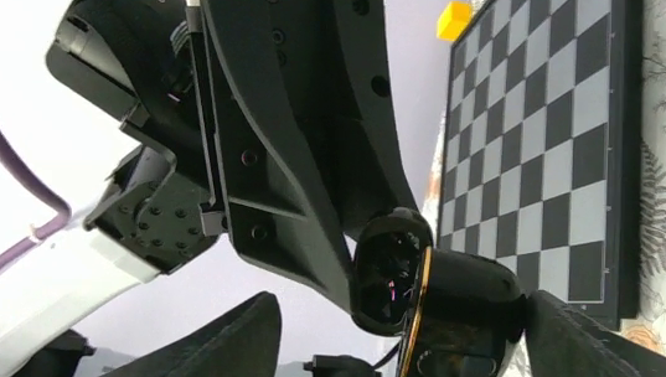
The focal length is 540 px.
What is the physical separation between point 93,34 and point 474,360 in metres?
0.23

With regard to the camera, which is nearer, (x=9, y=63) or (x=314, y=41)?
(x=314, y=41)

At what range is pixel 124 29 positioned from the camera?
266 mm

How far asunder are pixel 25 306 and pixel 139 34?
0.21m

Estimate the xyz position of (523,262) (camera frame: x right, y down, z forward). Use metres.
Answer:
(0.140, 0.054, 0.377)

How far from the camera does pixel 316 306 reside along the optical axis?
812 millimetres

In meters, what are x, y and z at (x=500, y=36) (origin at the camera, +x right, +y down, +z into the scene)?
(0.153, -0.139, 0.487)

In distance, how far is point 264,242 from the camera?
0.710 ft

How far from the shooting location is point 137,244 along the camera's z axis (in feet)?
1.08

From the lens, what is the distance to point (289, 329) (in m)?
0.81

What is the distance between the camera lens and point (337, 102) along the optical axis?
0.705 feet

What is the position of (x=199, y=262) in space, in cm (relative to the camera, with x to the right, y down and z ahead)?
(-18.3, 10.4, 76.9)

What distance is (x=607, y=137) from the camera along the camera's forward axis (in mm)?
300

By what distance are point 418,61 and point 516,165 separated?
340 mm

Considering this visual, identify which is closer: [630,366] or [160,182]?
[630,366]

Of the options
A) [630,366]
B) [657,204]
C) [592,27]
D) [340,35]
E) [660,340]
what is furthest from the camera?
[592,27]

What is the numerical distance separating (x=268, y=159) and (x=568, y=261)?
212 mm

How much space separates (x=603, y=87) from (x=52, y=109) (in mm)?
632

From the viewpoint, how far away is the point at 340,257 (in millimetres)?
160

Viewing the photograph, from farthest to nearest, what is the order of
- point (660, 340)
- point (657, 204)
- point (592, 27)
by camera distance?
1. point (592, 27)
2. point (657, 204)
3. point (660, 340)

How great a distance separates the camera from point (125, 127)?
0.29 m

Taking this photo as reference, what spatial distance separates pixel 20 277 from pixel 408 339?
1.051ft

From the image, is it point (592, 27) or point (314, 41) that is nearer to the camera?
point (314, 41)
